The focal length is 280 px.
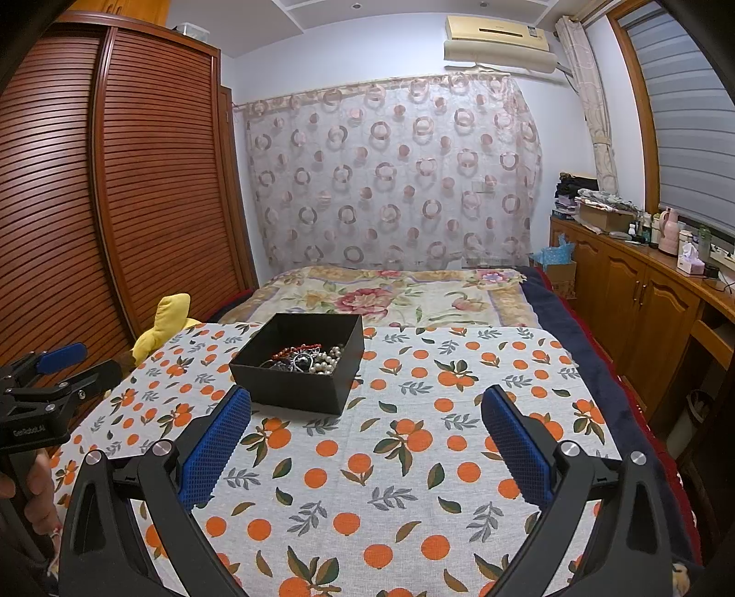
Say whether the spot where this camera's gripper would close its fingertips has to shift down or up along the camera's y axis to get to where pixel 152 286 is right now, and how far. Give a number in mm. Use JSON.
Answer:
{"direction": "up", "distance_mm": 123}

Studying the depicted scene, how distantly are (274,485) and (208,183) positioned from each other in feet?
4.38

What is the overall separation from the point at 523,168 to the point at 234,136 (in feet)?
7.61

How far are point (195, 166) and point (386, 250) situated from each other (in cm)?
153.7

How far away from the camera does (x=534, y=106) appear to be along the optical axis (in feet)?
4.77

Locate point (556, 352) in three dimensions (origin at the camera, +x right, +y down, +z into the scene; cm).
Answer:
(26.8, 6.0, 32.9)

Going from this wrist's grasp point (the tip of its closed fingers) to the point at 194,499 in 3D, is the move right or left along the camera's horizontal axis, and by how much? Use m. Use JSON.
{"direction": "left", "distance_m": 0.048}

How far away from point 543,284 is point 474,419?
120.4cm

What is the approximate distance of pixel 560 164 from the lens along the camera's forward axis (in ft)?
5.27

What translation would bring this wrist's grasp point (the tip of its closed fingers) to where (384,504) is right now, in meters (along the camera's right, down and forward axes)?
(0.014, 0.120, 0.060)

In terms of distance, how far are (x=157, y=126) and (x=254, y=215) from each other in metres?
1.53

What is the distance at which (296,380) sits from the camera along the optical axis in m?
0.27

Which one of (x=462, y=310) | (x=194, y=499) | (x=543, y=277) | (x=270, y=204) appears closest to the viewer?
(x=194, y=499)

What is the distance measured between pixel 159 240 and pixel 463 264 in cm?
202.5

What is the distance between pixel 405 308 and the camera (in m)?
1.15

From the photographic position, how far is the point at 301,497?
0.20 m

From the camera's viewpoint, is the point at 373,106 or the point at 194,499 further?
the point at 373,106

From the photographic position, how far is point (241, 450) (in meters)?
0.24

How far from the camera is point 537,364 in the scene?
1.040 ft

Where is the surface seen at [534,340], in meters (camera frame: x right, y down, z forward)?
(0.248, 0.046, 0.363)

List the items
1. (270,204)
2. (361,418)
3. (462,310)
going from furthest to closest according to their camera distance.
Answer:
(270,204) → (462,310) → (361,418)

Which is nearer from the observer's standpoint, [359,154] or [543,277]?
[543,277]

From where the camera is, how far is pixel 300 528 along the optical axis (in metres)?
0.17

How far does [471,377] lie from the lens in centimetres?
31.7

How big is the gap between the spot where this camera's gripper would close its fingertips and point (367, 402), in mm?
185

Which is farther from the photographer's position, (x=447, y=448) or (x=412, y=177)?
(x=412, y=177)

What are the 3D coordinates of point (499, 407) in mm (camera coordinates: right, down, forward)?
(47, 34, 87)
